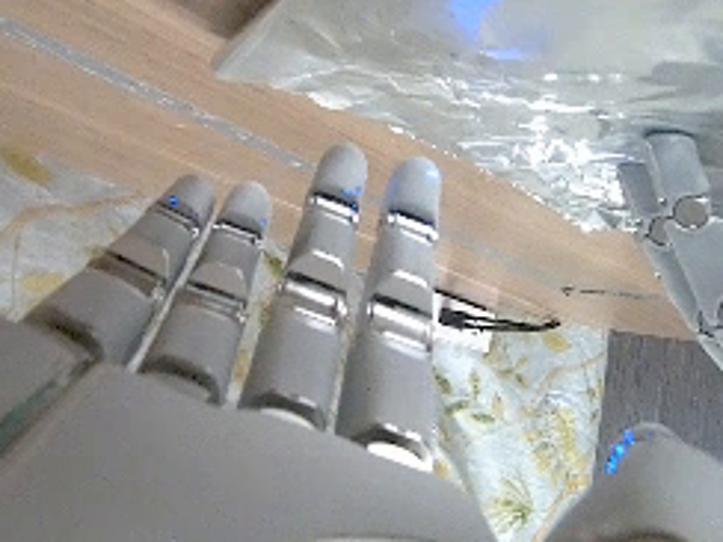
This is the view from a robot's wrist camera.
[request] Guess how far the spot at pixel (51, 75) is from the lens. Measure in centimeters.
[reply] 30.1 cm
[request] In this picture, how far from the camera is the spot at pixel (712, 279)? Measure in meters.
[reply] 0.206 m
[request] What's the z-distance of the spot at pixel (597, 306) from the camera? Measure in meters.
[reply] 0.583 m
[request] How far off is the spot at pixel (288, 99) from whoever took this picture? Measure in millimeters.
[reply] 257 mm
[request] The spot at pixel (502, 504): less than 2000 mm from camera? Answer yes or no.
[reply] Yes
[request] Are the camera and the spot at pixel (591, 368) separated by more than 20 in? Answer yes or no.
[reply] Yes
